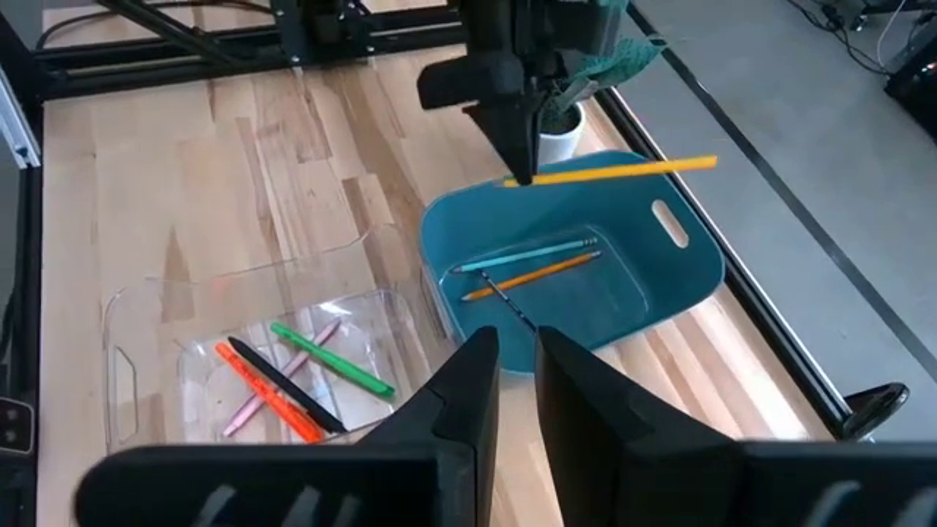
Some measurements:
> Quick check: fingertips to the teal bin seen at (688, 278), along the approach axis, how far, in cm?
The teal bin seen at (688, 278) is 36.4cm ahead.
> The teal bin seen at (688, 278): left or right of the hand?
The answer is right.
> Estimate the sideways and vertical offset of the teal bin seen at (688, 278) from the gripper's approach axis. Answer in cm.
The gripper should go 20.9cm right and 13.2cm down.
